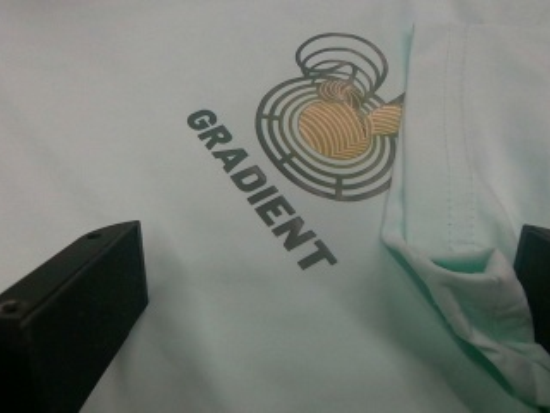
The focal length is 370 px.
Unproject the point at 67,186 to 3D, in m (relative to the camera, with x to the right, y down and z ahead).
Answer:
(-0.061, -0.006, 0.112)

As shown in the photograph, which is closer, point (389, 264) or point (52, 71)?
point (389, 264)

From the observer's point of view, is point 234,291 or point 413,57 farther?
point 413,57

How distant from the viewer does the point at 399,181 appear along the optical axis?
0.108 m

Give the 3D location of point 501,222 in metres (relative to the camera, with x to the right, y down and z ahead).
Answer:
(0.052, 0.004, 0.084)

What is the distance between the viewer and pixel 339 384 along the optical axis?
3.04 inches

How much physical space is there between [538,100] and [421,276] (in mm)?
66

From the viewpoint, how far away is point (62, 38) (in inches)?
5.62

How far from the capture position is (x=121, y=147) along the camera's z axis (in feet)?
0.387

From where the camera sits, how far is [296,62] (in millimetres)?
133

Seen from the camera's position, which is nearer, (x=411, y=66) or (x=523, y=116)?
(x=523, y=116)

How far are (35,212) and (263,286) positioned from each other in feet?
0.216

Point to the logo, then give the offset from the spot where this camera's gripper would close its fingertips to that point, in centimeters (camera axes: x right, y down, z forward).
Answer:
(329, 129), offset (0.4, -3.1, 0.7)

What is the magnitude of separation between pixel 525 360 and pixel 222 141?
0.095m

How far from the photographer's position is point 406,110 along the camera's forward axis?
120 millimetres

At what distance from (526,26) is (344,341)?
0.128m

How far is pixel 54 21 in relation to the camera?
0.485 feet

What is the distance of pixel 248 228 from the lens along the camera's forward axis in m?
0.103
